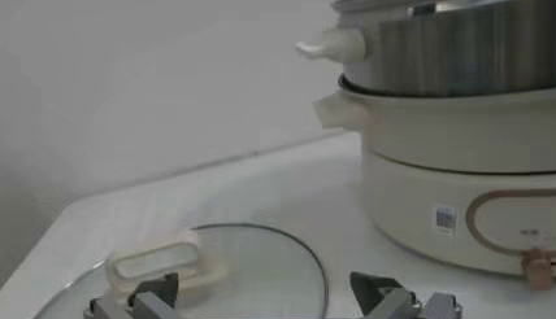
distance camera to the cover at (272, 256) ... 17 in
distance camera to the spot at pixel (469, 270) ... 14 in
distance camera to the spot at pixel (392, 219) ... 15 in
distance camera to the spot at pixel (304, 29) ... 27 in
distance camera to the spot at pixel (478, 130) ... 12 in
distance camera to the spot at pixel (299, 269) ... 16 in
